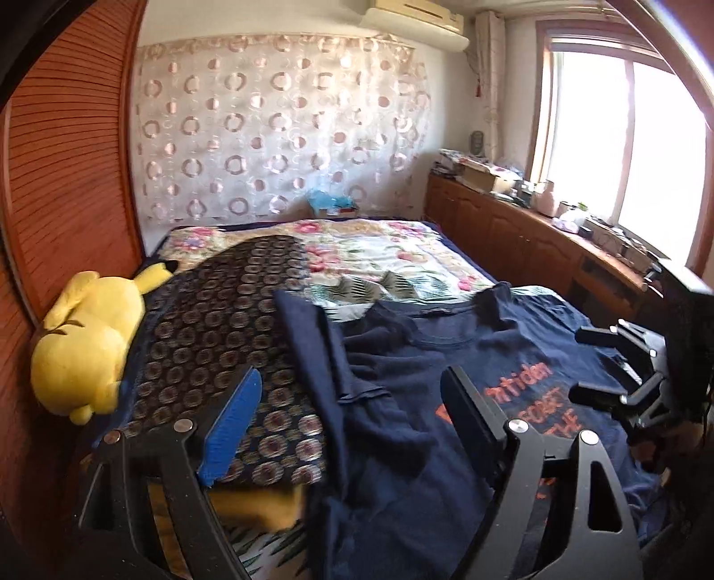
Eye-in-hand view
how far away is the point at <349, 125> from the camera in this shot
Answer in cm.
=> 168.0 centimeters
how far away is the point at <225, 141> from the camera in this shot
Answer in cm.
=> 148.7 centimeters
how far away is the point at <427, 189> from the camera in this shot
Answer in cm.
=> 212.7 centimeters
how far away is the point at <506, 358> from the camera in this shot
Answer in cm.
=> 30.9 centimeters
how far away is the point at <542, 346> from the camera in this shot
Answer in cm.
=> 33.3 centimeters
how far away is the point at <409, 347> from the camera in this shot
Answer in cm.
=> 31.9 centimeters
